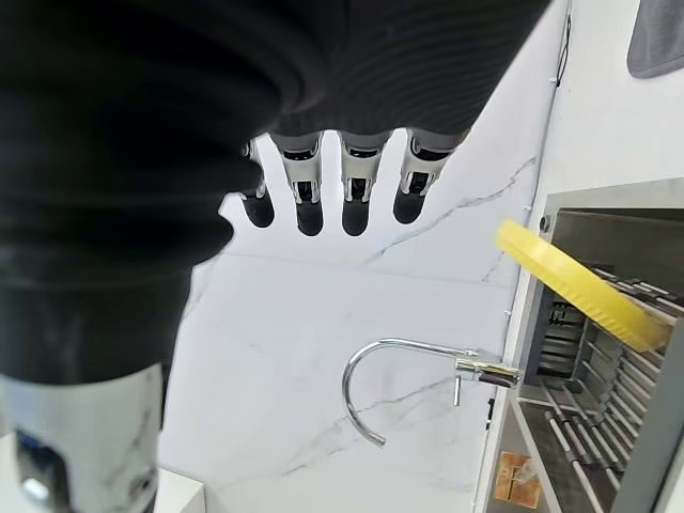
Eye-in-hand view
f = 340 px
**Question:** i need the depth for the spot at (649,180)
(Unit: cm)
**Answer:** about 27.5 centimetres

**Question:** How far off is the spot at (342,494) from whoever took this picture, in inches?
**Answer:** about 35.7 inches

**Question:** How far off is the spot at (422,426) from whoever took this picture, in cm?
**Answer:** about 78.6 centimetres

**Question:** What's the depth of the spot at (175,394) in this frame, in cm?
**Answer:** about 102.7 centimetres

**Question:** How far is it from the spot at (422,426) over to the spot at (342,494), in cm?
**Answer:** about 32.0 centimetres

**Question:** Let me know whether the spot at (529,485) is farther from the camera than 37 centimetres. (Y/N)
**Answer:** Y

